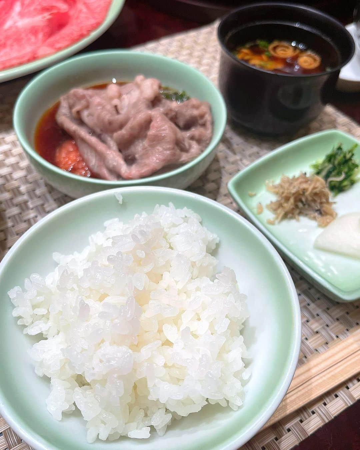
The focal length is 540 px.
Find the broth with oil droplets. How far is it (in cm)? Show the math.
Location: (283, 49)
Endpoints: (227, 40), (338, 58)
Size in pixels = √((338 − 227)² + (58 − 40)²) = 112 px
Physical size ≈ 7.6 cm
Depth = focal length × physical size ÷ size in pixels = 540 × 7.6 ÷ 112 = 36.6 cm
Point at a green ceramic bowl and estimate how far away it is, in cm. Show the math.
Location: (105, 74)
Endpoints: (13, 115), (224, 108)
Size in pixels = √((224 − 13)² + (115 − 108)²) = 211 px
Physical size ≈ 12.9 cm
Depth = focal length × physical size ÷ size in pixels = 540 × 12.9 ÷ 211 = 33.0 cm
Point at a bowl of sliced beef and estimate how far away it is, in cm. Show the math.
Location: (119, 122)
Endpoints: (15, 124), (226, 119)
Size in pixels = √((226 − 15)² + (124 − 119)²) = 211 px
Physical size ≈ 12.4 cm
Depth = focal length × physical size ÷ size in pixels = 540 × 12.4 ÷ 211 = 31.7 cm
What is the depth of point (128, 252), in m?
0.24
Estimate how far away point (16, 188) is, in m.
0.31
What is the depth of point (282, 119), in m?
0.33
